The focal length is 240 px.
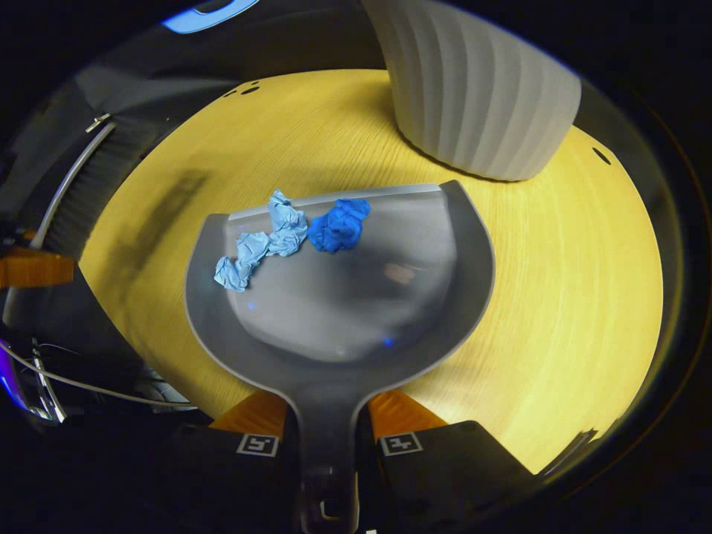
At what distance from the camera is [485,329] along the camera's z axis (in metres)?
0.135

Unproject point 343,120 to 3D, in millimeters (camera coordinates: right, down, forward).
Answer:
(-9, -213, 251)

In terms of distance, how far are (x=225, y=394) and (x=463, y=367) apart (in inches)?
7.06

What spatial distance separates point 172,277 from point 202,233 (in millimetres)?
86

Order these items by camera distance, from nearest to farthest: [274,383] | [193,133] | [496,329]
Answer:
[274,383] < [496,329] < [193,133]

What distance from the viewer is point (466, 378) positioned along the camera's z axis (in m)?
0.127

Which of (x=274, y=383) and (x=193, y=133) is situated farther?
(x=193, y=133)

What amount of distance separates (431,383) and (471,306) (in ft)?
0.200

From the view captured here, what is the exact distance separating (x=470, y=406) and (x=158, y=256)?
337mm

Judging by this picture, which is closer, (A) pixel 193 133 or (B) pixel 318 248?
(B) pixel 318 248

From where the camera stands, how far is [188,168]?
0.262 m

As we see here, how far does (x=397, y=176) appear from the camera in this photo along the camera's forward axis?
0.197 metres

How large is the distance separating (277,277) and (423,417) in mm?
138

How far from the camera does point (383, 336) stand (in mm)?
141

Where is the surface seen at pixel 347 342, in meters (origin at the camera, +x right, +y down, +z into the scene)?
(-0.004, 0.053, 0.142)

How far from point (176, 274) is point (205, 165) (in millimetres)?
189

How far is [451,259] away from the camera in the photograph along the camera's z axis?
0.153m

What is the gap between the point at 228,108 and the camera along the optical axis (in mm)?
351

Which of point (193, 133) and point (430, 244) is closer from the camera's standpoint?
point (430, 244)

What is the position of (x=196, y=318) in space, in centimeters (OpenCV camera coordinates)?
(-9.9, 3.7, 12.1)

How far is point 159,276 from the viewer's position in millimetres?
192

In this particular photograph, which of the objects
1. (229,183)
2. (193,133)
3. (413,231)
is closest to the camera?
(413,231)

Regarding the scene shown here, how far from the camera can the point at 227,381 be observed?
0.488 feet
